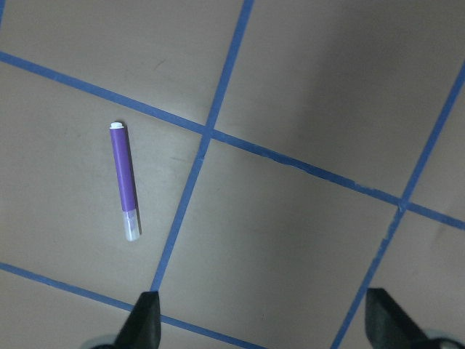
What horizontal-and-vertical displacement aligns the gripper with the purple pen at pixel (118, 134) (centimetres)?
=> left: 13.8 / up: 7.8
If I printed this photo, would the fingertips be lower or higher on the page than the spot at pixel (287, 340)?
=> higher
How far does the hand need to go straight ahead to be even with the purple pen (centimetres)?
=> 20.9
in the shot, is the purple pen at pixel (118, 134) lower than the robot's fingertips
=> no
